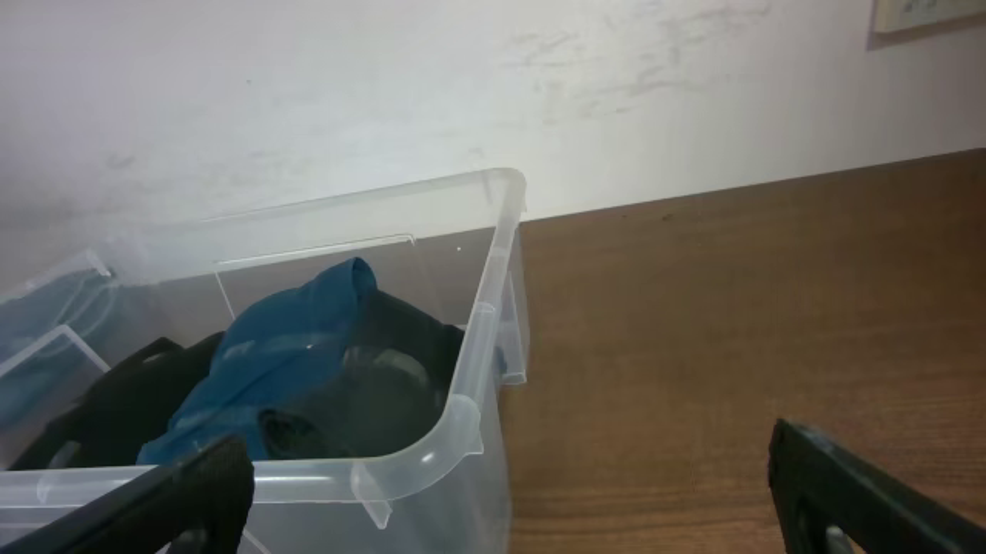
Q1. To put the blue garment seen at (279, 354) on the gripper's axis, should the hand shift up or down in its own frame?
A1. down

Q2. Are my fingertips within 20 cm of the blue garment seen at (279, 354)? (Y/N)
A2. N

